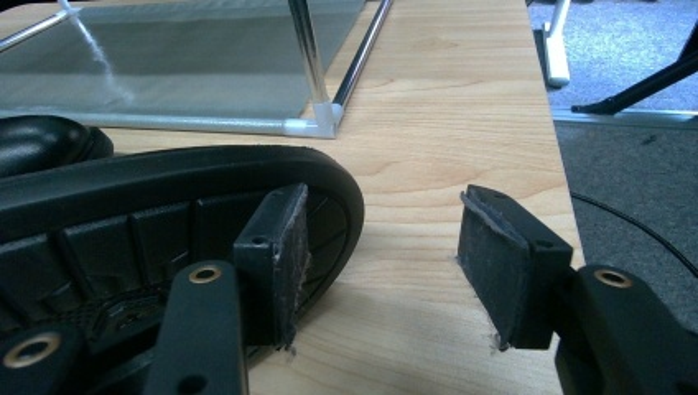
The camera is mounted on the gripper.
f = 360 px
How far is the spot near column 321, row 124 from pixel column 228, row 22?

Approx. 27.9 cm.

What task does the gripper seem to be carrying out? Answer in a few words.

Picking up a shoe

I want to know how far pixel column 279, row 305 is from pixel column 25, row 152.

Approx. 20.5 cm.

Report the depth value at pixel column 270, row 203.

Approx. 8.3 cm.

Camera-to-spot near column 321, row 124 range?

Approx. 23.4 cm.

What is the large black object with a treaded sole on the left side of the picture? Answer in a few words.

A black shoe

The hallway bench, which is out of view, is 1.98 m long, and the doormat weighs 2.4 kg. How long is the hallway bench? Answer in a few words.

1.98 m

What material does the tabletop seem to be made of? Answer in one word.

Wood

